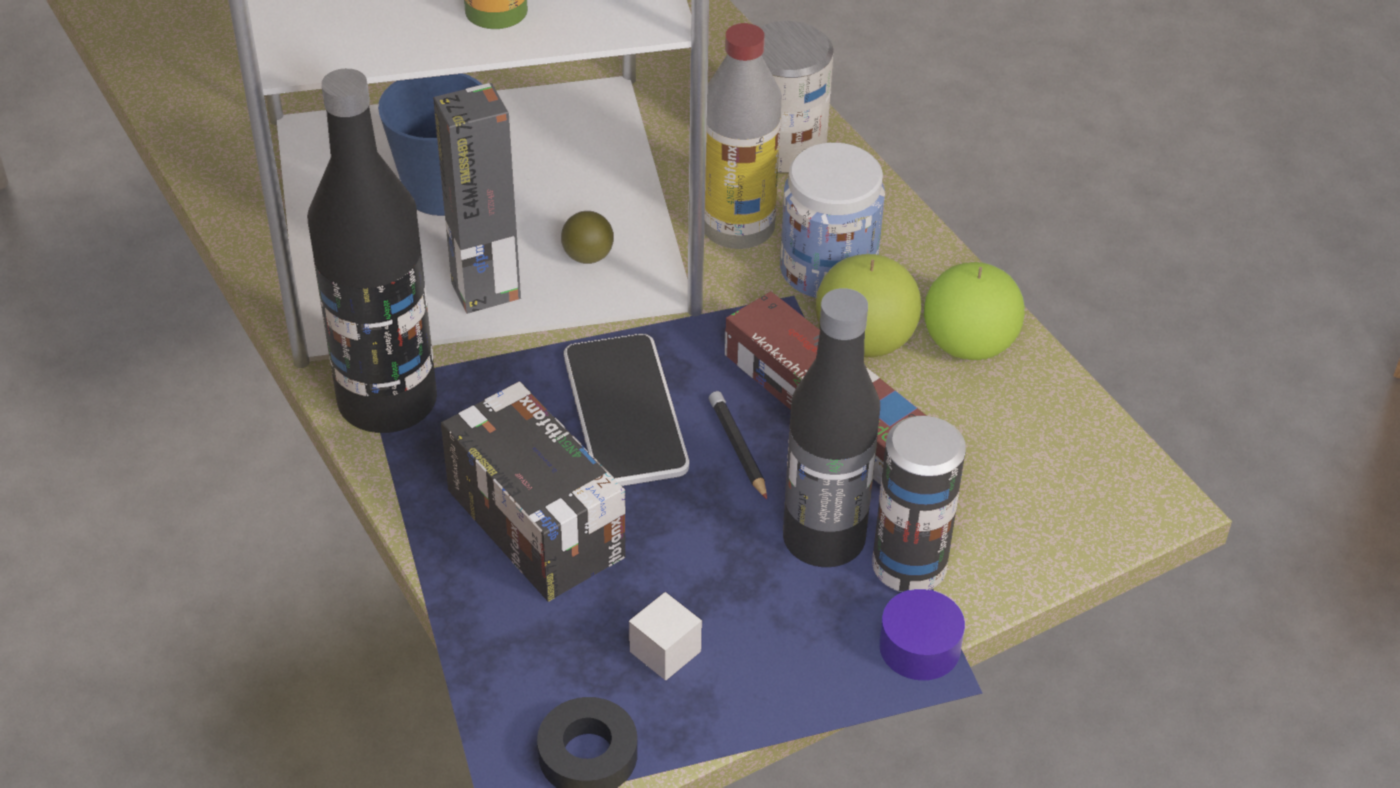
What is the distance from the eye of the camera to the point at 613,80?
187.4cm

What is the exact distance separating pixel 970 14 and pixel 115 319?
1.352m

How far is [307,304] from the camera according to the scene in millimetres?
1674

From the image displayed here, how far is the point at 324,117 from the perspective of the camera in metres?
1.833

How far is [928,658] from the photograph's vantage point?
4.663ft

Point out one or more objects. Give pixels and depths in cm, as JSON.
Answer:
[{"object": "block", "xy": [665, 636], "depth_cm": 142.0}, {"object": "box", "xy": [534, 490], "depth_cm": 145.2}]

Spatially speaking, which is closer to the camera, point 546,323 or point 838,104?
point 546,323

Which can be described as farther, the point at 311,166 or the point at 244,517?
the point at 244,517

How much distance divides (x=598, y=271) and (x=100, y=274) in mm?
1317

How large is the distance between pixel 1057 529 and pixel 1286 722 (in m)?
0.939

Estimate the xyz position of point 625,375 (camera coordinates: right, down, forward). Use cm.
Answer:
(-5.7, -1.4, 162.2)

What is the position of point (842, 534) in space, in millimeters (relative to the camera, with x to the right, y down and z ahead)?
(100, 98, 1482)

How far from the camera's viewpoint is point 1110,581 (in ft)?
4.944

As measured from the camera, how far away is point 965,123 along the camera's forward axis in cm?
305.1

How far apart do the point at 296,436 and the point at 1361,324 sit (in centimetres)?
138.1

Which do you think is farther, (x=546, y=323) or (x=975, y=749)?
(x=975, y=749)

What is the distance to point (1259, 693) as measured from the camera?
237.2 cm

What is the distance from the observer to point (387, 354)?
5.019ft
